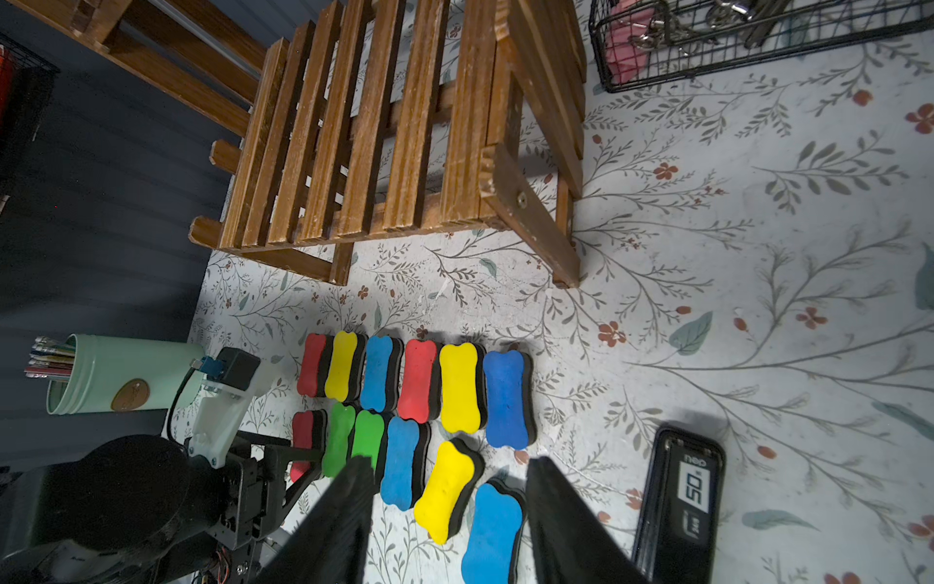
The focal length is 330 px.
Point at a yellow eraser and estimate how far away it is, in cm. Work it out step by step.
Location: (458, 465)
Edge pixels: (427, 482), (468, 499)
Apparent size = √((468 - 427)² + (499 - 482)²) = 44 px
Actual size ≈ 3.7 cm
Depth = focal length · actual size / apparent size = 330 · 3.7 / 44 = 27.8 cm
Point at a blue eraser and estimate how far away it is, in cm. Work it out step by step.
Location: (507, 368)
Edge pixels: (487, 401), (531, 399)
Apparent size = √((531 - 487)² + (401 - 399)²) = 44 px
Actual size ≈ 3.5 cm
Depth = focal length · actual size / apparent size = 330 · 3.5 / 44 = 26.2 cm
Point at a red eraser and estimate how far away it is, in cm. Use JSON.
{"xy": [319, 343], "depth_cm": 40.5}
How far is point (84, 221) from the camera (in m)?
0.55
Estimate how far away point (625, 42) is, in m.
0.26
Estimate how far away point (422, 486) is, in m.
0.30
